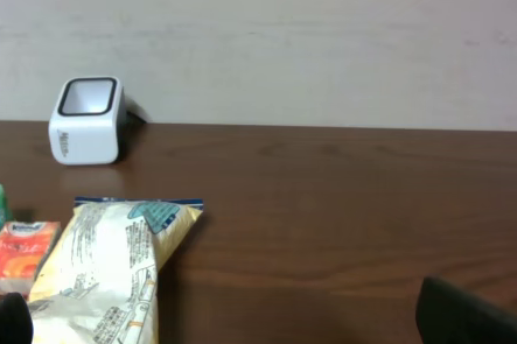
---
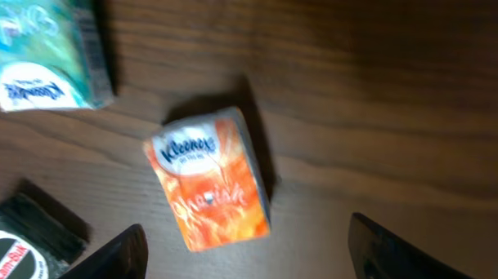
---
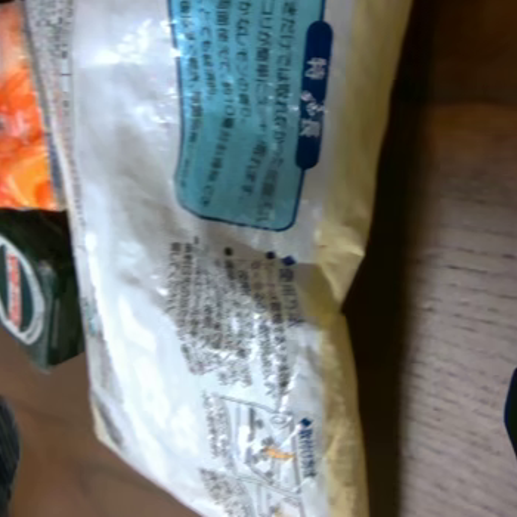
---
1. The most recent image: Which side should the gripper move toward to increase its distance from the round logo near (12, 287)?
Right
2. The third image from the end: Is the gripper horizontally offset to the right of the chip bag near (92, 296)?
Yes
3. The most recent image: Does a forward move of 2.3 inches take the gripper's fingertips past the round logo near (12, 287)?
No
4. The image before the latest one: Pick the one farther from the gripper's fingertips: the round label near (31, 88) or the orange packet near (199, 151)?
The round label
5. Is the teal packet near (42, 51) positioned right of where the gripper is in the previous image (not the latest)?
No
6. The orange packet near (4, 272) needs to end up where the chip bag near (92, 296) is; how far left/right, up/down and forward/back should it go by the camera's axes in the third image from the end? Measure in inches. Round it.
3 inches to the right / 0 inches down / 2 inches back
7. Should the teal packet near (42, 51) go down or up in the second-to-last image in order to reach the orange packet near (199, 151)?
Down
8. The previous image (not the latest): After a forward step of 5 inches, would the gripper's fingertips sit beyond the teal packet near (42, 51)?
Yes
